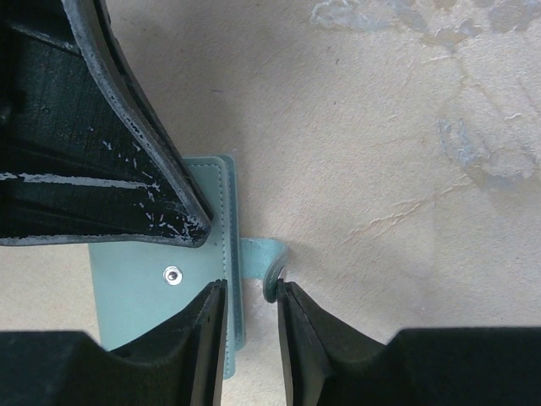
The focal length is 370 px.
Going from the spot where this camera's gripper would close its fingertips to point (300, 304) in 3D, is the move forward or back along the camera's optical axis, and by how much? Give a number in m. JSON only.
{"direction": "back", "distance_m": 0.035}

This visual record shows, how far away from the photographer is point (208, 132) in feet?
0.58

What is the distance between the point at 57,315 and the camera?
0.21 m

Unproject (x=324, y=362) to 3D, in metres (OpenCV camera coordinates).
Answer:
(0.009, 0.027, 0.061)

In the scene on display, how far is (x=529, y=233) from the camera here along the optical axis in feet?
0.55

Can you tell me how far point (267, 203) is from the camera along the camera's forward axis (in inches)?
7.10

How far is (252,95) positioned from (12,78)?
0.10 m

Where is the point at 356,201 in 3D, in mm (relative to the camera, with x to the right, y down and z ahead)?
(40, -1, 175)

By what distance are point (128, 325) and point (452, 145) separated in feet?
0.56

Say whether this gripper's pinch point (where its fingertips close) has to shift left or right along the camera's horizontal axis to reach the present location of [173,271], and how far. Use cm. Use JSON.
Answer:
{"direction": "left", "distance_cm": 3.6}

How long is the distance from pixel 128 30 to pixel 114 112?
8.9cm

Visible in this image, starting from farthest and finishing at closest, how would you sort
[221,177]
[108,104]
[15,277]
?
[15,277]
[221,177]
[108,104]

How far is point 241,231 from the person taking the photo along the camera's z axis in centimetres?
18.5

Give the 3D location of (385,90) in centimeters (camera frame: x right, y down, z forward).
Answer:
(5.1, -5.0, 16.5)

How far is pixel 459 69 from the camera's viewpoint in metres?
0.16

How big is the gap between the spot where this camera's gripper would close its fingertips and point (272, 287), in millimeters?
39

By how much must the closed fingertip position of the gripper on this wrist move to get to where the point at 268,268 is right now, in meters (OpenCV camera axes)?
(0.006, -0.005, 0.038)

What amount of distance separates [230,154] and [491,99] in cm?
11.8

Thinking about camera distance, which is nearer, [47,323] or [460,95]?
[460,95]

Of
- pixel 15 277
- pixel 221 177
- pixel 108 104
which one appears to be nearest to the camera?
pixel 108 104

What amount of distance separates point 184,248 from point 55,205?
58 millimetres

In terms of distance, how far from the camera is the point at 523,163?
0.537 feet

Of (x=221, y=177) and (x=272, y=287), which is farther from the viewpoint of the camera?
(x=272, y=287)

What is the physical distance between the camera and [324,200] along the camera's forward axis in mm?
177

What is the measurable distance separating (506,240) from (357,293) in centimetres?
7.2

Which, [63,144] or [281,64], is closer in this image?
[63,144]

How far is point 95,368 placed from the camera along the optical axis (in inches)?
1.45
